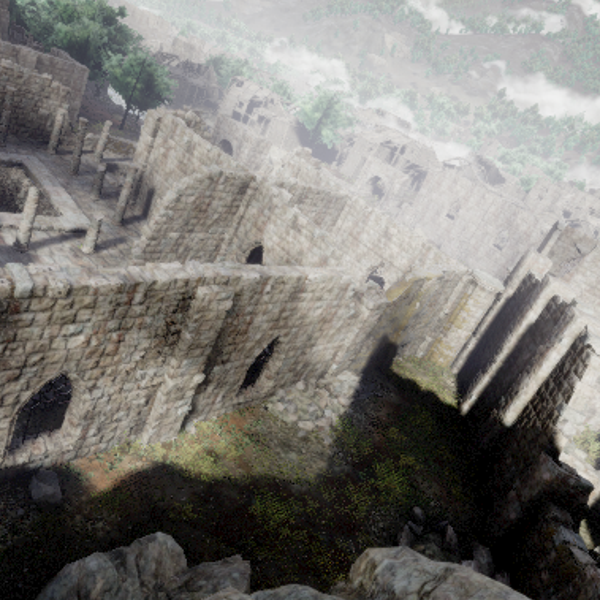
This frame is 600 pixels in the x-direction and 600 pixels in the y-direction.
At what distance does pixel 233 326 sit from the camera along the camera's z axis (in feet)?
56.0

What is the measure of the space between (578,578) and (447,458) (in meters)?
9.51

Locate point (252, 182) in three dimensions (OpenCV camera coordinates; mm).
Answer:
(-2586, -6387, 27265)

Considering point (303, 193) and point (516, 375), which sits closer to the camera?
point (516, 375)

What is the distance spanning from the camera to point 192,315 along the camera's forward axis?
591 inches

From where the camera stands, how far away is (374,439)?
2248cm

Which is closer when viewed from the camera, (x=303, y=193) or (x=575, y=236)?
(x=303, y=193)

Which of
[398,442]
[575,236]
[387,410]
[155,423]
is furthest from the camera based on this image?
[575,236]

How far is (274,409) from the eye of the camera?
21.6m

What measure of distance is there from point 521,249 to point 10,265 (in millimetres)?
64371

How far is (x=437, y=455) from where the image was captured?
2323cm

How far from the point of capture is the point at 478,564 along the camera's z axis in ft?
53.4

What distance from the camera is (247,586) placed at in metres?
12.2

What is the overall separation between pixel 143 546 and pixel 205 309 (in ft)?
20.9

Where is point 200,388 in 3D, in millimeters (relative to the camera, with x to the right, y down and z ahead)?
(-3517, 3097, 17884)

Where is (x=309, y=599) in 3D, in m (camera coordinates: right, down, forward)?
(0.12, 3.74, 6.46)

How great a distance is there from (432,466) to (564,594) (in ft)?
27.7

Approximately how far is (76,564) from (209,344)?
6.90 m

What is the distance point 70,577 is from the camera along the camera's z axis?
36.9 ft

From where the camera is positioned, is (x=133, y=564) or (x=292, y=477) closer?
(x=133, y=564)

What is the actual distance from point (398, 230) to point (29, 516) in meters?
25.7

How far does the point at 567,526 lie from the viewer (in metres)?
16.7

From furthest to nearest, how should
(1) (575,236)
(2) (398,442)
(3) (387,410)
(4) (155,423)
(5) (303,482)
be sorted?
1. (1) (575,236)
2. (3) (387,410)
3. (2) (398,442)
4. (5) (303,482)
5. (4) (155,423)
